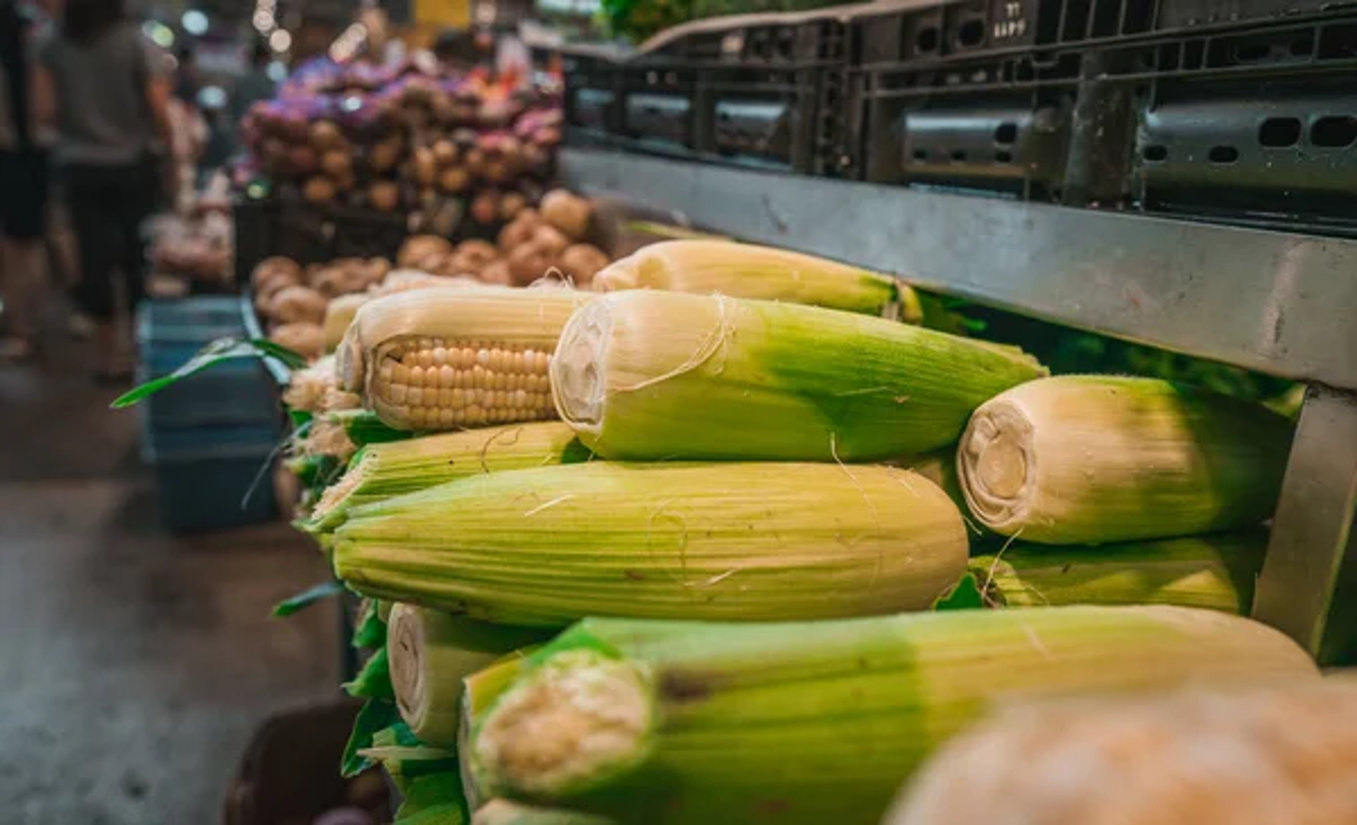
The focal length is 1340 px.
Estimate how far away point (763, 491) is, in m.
0.481
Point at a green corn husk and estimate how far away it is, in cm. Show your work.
Position in the image: (661, 543)
Endpoints: (335, 548), (964, 539)
Size in pixels = √((964 - 335)² + (548 - 539)²) = 629 px
Real size ≈ 22.0 cm
Distance = focal length × real size / size in pixels = 1340 × 22.0 / 629 = 46.9 cm
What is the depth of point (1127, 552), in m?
0.509
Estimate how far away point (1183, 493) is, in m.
0.502
